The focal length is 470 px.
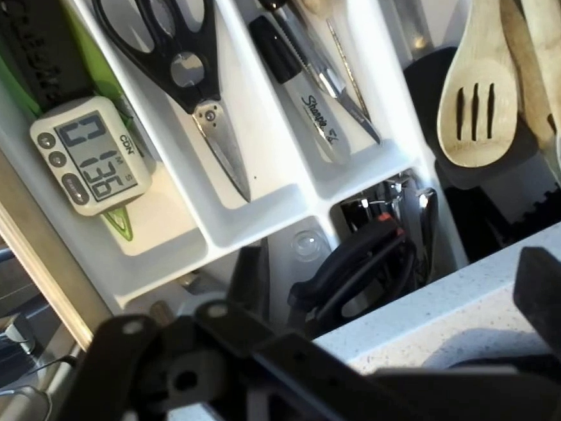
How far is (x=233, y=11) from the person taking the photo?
1.092 feet

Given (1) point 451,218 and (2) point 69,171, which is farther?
(1) point 451,218

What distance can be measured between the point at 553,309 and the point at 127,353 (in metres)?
0.116

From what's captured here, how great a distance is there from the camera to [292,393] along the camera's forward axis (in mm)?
84

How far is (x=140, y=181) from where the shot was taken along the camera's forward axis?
14.87 inches

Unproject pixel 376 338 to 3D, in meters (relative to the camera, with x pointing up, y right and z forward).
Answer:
(-0.083, 0.062, 0.303)

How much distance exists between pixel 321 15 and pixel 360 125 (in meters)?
0.097

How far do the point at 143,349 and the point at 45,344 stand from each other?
377 mm

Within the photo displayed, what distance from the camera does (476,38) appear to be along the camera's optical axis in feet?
1.122

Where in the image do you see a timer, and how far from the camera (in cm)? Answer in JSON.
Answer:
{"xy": [92, 155], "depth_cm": 36.3}

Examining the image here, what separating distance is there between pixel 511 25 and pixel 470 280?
19.3cm

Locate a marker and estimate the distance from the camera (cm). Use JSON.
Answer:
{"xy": [311, 102], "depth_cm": 38.3}

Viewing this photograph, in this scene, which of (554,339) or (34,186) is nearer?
(554,339)

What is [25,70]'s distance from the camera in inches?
13.79

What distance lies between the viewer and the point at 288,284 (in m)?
0.437

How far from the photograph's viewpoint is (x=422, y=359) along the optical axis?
30.3 centimetres

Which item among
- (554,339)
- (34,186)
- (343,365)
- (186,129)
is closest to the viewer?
(343,365)

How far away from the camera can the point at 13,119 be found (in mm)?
353

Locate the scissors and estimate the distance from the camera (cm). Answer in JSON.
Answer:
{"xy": [186, 69], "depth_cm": 36.4}

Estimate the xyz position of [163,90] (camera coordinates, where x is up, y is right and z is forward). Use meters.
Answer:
(0.091, -0.088, 0.358)
